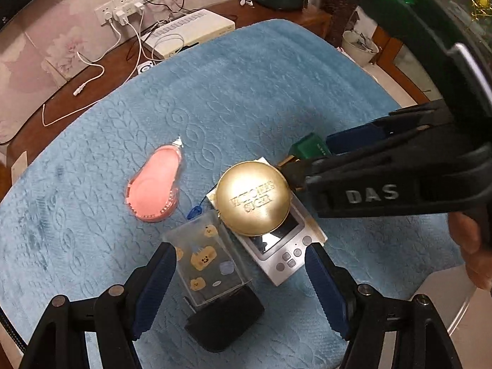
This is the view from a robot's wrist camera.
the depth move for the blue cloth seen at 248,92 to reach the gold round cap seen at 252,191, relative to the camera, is closer
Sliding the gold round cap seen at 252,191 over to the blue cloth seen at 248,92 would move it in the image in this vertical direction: up.
